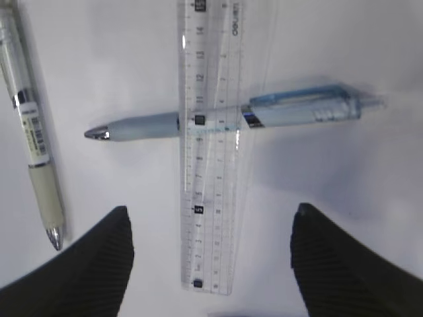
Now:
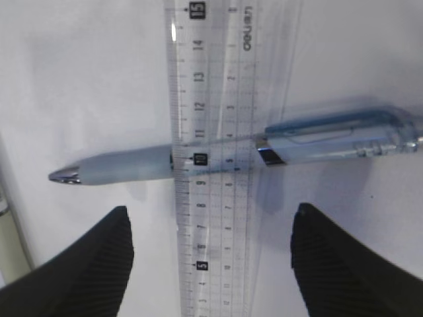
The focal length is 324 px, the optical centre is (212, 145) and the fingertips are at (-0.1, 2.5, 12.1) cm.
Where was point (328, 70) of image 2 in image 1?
[296, 53]
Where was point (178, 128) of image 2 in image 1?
[183, 94]
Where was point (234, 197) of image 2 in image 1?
[225, 152]
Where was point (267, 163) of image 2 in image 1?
[250, 125]
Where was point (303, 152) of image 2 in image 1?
[278, 117]
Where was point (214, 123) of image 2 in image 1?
[210, 91]
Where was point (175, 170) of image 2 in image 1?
[180, 129]
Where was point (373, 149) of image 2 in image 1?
[328, 116]
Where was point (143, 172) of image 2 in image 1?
[157, 131]
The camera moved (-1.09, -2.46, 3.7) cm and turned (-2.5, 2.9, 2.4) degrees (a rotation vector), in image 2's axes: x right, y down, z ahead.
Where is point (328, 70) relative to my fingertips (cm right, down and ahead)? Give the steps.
Same point in image 1: (296, 53)
Lens distortion: small
With the camera's turn undone = (296, 53) rotated by (2.5, -2.9, -2.4) degrees = (276, 36)
Parallax in x = 276 - 328 = -52 px
Pixels from centre = 276 - 212 = 64 px
Depth = (focal length × move right - pixels from centre × move ahead) / parallax = (324 × (-1.09) - 64 × 3.7) / (-52) = (-353.16 - 236.8) / (-52) = -589.96 / (-52) = 11.3 cm
Right of the camera = (x - centre x) × depth / focal length = (328 - 212) × 11.3 / 324 = 4.0 cm
Down from the camera = (y - centre y) × depth / focal length = (70 - 145) × 11.3 / 324 = -2.6 cm
From the fingertips = (right, down, depth) - fingertips = (4.0, -2.6, 11.3) - (-0.1, 2.5, 12.1) = (4.1, -5.1, -0.8) cm
Between the fingers? no
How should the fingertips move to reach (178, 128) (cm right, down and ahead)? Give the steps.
Same point in image 1: (183, 94)
Lens distortion: small
With the camera's turn undone = (183, 94) rotated by (2.5, -2.9, -2.4) degrees = (164, 81)
Parallax in y = 81 - 128 = -47 px
Pixels from centre = 81 - 145 = -64 px
Depth = (focal length × move down - pixels from centre × move ahead) / parallax = (324 × (-2.46) - (-64) × 3.7) / (-47) = (-797.04 - (-236.8)) / (-47) = -560.24 / (-47) = 11.9 cm
Right of the camera = (x - centre x) × depth / focal length = (178 - 212) × 11.9 / 324 = -1.2 cm
Down from the camera = (y - centre y) × depth / focal length = (128 - 145) × 11.9 / 324 = -0.6 cm
From the fingertips = (right, down, depth) - fingertips = (-1.2, -0.6, 11.9) - (-0.1, 2.5, 12.1) = (-1.1, -3.1, -0.2) cm
Between the fingers? no
